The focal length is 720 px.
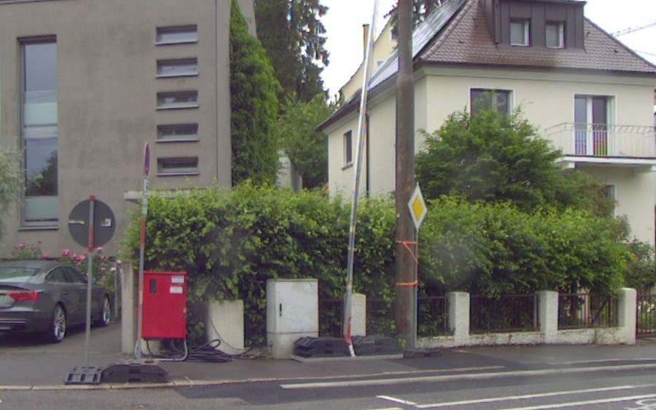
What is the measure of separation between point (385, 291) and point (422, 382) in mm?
3551

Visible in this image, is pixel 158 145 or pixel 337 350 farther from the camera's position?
pixel 158 145

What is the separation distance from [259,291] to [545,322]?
6636 mm

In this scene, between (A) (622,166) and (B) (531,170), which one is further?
(A) (622,166)

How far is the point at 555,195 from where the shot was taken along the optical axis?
65.1 feet

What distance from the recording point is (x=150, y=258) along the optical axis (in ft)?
37.2

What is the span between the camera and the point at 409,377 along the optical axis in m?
9.77

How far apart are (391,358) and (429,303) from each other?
3134 mm

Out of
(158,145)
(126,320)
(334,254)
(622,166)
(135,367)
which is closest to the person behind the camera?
(135,367)

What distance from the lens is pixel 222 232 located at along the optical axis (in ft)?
37.1

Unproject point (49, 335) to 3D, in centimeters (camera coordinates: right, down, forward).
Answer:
(-474, 212, 1159)

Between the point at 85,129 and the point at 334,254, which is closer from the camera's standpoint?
the point at 334,254

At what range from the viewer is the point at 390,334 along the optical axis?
12718 millimetres

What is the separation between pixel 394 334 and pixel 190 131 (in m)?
8.59

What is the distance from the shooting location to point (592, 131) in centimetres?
2555

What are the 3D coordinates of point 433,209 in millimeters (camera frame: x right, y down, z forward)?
(1948, 108, 14053)

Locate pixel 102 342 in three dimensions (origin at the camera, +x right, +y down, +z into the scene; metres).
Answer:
(-3.70, 2.15, 11.25)

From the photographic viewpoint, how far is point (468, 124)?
66.8 feet

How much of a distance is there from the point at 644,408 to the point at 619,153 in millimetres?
19004

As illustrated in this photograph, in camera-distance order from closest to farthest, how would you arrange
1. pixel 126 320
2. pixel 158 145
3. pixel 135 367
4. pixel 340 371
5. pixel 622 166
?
1. pixel 135 367
2. pixel 340 371
3. pixel 126 320
4. pixel 158 145
5. pixel 622 166

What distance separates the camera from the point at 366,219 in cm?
1289

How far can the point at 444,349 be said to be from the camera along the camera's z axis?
12.7 meters

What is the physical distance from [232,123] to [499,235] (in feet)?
30.5
